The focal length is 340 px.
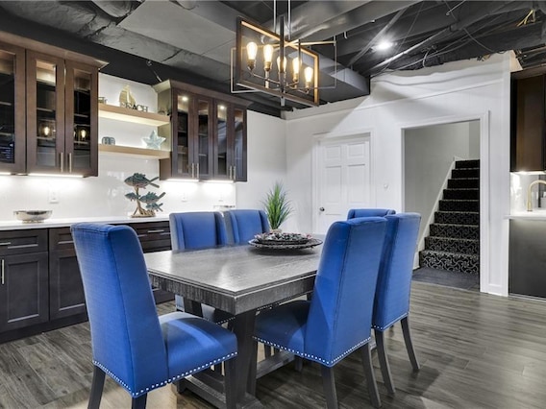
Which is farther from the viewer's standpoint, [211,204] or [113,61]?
[211,204]

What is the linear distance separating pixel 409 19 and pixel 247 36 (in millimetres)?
2232

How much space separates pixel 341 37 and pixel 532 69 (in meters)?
2.25

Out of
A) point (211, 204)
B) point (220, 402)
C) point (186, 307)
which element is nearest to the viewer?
point (220, 402)

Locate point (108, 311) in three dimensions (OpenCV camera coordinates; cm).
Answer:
(-69, 45, 139)

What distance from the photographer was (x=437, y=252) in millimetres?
5696

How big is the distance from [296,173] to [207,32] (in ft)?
11.4

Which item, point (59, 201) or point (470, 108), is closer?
point (59, 201)

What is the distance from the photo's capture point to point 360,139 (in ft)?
17.8

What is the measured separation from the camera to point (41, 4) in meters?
2.80

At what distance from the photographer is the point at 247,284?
57.5 inches

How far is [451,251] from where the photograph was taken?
5680 mm

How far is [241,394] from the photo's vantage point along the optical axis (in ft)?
5.80

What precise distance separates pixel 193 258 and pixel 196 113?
2776 mm

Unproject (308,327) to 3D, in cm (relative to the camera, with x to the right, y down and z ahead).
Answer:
(18, 62, 171)

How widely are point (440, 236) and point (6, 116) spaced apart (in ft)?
20.6

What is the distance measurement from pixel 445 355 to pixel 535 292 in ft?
7.24

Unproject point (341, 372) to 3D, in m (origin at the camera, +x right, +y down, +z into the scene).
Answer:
(0.47, 1.15, 2.32)

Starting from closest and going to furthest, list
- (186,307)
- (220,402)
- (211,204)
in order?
(220,402) → (186,307) → (211,204)

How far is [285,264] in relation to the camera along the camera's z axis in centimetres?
192

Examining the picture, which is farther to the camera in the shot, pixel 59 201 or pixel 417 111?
pixel 417 111

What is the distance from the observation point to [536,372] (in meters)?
2.36

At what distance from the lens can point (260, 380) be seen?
2.21 metres
